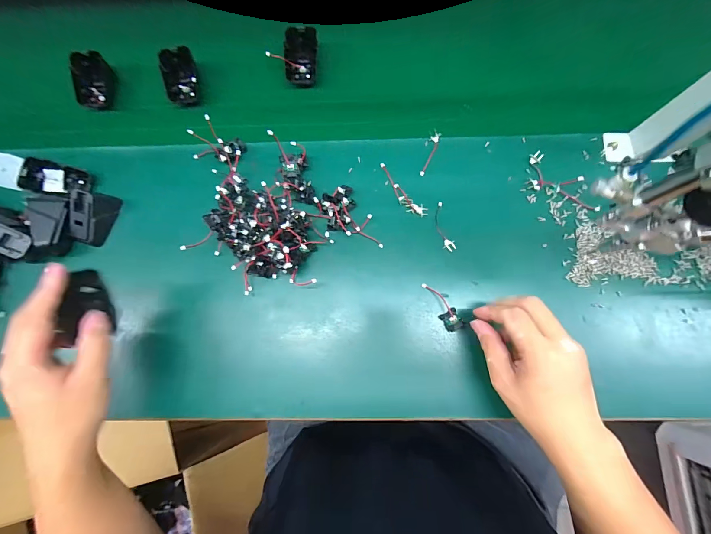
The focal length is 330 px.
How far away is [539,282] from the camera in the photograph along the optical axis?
0.41 meters

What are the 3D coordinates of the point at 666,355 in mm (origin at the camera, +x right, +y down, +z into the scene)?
(359, 102, 385)

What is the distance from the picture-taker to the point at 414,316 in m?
0.40

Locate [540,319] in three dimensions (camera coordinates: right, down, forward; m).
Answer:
(0.172, 0.049, 0.309)

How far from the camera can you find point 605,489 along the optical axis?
0.28 metres

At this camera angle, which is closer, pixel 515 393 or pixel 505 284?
pixel 515 393

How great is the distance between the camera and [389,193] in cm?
42.7

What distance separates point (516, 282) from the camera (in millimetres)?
410

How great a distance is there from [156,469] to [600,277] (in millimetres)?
642

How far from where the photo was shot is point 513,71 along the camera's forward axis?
51.2 centimetres

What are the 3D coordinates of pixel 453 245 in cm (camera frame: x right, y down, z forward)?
(12.0, -2.7, 41.0)

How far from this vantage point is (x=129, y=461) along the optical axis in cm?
44.1

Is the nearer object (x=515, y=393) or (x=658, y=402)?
(x=515, y=393)

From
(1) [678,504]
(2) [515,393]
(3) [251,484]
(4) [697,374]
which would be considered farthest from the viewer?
(1) [678,504]

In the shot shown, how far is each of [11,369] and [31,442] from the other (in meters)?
0.06

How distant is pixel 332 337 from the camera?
0.40m

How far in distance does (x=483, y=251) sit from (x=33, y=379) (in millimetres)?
462

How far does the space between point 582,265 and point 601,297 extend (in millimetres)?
42

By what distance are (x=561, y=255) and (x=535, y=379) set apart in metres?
0.18

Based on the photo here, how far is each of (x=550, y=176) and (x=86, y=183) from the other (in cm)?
60.5

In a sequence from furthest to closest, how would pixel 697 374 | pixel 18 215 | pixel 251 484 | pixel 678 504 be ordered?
pixel 678 504
pixel 251 484
pixel 18 215
pixel 697 374

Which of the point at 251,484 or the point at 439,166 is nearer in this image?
the point at 439,166

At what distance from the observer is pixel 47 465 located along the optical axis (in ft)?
0.87
